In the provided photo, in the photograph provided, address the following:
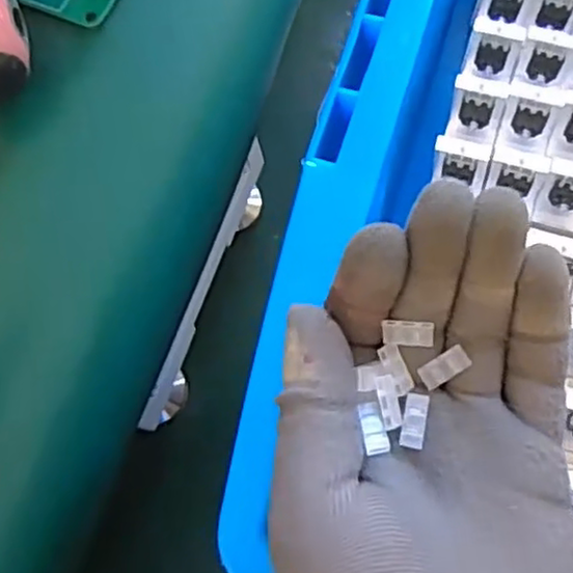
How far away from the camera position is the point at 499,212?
0.211m

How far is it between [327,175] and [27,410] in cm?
13.8

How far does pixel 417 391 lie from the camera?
22.9cm

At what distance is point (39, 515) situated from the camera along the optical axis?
0.827 feet

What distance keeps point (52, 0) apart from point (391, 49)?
13.8 centimetres

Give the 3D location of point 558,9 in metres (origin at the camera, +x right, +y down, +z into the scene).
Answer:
(0.141, -0.143, 0.350)

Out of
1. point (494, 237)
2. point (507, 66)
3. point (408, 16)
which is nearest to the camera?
point (494, 237)

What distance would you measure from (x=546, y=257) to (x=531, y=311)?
0.018 meters

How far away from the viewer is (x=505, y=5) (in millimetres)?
355

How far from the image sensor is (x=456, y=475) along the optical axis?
218mm

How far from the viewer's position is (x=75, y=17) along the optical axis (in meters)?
0.247

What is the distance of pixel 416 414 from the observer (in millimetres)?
223

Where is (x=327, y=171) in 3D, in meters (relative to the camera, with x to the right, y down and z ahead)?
(0.017, -0.047, 0.285)

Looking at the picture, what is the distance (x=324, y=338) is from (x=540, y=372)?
0.230ft

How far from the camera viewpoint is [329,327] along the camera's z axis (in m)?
0.223

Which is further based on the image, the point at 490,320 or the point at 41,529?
the point at 41,529

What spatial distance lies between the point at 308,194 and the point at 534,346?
106 millimetres

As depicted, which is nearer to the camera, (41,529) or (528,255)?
(528,255)

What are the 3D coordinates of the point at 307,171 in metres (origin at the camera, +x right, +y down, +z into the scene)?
(0.009, -0.046, 0.284)

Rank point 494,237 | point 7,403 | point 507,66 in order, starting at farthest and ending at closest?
point 507,66 → point 7,403 → point 494,237

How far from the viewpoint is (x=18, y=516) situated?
0.245 meters

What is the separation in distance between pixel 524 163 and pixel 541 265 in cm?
11.0
